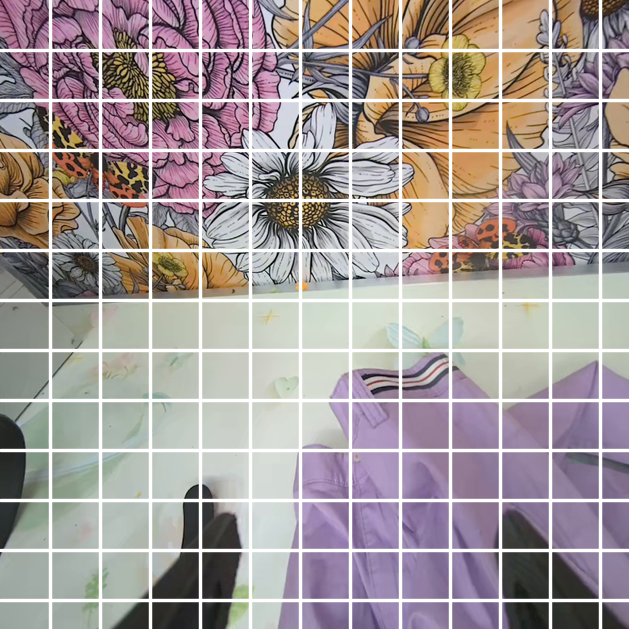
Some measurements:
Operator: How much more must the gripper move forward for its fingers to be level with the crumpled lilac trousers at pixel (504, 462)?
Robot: 13.8 centimeters
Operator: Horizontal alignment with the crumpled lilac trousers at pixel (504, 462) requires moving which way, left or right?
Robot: right
